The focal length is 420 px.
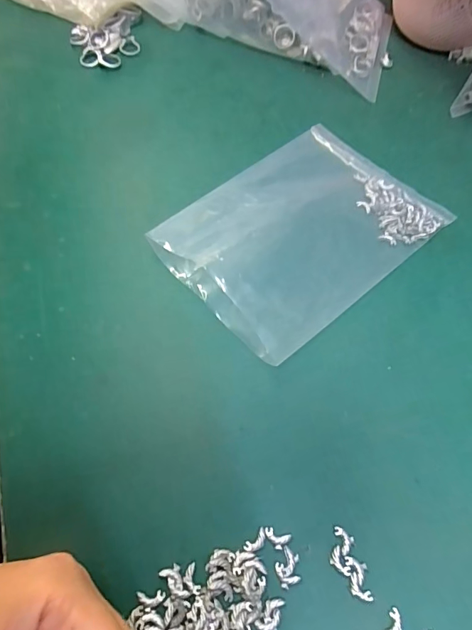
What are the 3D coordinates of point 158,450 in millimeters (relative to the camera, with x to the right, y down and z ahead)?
(-47, 82, 256)

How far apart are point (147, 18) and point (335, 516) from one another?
1.630ft

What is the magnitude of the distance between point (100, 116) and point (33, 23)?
0.181 meters

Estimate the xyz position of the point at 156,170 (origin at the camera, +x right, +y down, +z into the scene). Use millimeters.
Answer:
(-69, -125, 365)

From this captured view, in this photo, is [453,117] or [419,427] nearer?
[419,427]

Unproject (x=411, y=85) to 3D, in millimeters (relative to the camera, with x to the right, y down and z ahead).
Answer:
(170, -221, 407)

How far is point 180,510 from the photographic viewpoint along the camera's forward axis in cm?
24.1

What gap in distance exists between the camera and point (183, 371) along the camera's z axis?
10.96 inches

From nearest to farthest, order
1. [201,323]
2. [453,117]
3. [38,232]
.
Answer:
1. [201,323]
2. [38,232]
3. [453,117]

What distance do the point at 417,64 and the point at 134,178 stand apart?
12.18 inches

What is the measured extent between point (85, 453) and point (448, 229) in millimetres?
305

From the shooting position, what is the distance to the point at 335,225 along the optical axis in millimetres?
317

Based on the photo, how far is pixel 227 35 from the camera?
441 mm

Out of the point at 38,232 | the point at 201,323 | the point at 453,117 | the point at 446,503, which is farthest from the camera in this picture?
the point at 453,117

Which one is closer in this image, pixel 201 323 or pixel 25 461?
pixel 25 461

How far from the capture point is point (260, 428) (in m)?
0.261

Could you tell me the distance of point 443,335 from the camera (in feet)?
0.956

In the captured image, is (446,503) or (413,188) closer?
(446,503)

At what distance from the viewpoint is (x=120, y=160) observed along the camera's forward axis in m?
0.368

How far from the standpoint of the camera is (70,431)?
0.259 meters

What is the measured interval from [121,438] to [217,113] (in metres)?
0.298

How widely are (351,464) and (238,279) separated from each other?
13.2cm

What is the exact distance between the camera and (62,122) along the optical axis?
15.32 inches
